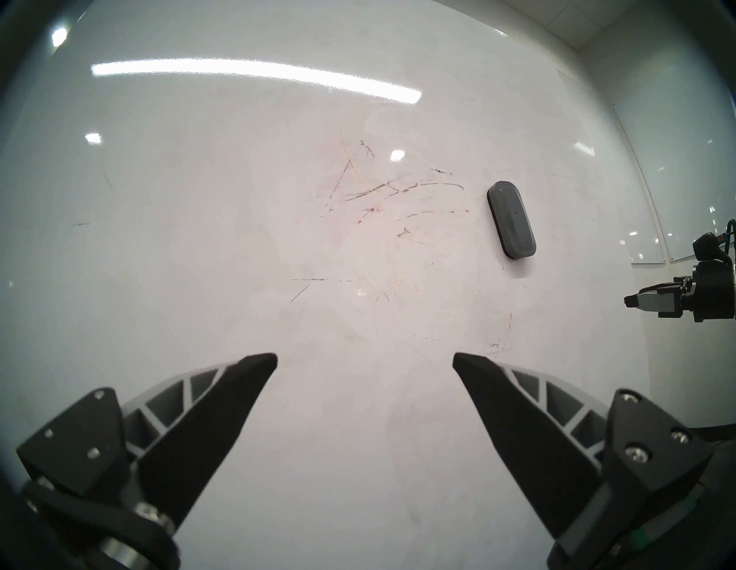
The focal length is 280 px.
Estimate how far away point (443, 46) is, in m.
0.49
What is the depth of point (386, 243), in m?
0.35
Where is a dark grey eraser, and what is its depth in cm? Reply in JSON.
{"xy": [504, 198], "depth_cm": 41.5}
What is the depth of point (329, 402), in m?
0.28
